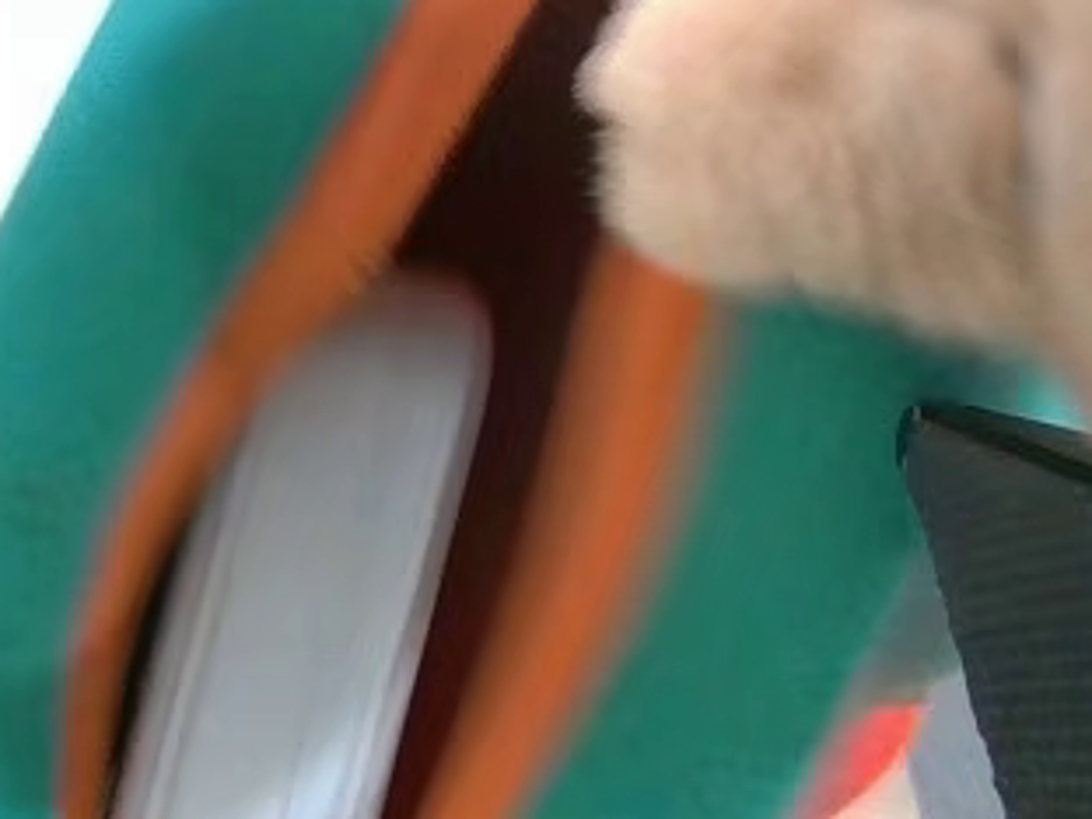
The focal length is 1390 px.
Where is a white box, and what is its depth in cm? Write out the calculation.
Location: (309, 663)
Edge pixels: (161, 601), (416, 666)
Apparent size = √((416 − 161)² + (666 − 601)²) = 263 px
Actual size ≈ 2.4 cm
Distance from the camera = focal length × actual size ÷ apparent size = 1390 × 2.4 ÷ 263 = 12.7 cm
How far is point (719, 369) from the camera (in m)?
0.103
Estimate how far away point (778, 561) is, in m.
0.107
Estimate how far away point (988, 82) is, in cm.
7.6
